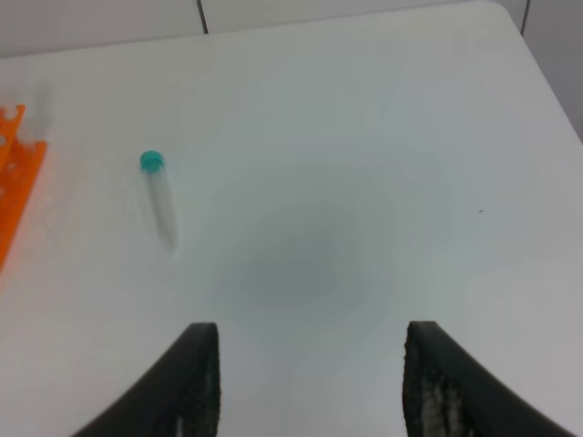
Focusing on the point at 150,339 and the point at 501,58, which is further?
the point at 501,58

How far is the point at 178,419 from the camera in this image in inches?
3.60

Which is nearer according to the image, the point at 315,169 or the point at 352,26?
the point at 315,169

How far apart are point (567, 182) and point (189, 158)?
350 millimetres

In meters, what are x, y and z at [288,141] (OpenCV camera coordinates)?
(-0.005, -0.079, 0.558)

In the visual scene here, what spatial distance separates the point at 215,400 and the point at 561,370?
1.085ft

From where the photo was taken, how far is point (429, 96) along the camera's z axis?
587 mm

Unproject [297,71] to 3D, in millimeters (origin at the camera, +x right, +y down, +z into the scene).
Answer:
(4, -169, 634)

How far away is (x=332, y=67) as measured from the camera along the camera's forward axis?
634 millimetres

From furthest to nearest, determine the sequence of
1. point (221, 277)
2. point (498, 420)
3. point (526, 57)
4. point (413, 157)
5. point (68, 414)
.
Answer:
point (526, 57), point (413, 157), point (221, 277), point (68, 414), point (498, 420)

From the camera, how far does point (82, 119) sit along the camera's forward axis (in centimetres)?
60.5

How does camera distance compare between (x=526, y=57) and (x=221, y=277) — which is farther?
(x=526, y=57)

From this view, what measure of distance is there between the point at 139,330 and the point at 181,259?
0.07 metres

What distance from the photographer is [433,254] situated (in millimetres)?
453

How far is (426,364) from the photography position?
105 mm

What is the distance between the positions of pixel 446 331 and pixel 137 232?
0.28m

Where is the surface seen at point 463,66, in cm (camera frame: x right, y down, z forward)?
(18.7, -16.8, 61.5)

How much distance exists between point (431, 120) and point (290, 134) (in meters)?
0.14

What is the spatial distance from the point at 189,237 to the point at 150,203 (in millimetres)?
60

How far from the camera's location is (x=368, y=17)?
69.6 cm

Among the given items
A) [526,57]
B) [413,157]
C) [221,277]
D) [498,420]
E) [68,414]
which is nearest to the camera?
[498,420]

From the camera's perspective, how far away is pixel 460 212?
1.571 ft

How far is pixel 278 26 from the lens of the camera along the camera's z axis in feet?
2.30
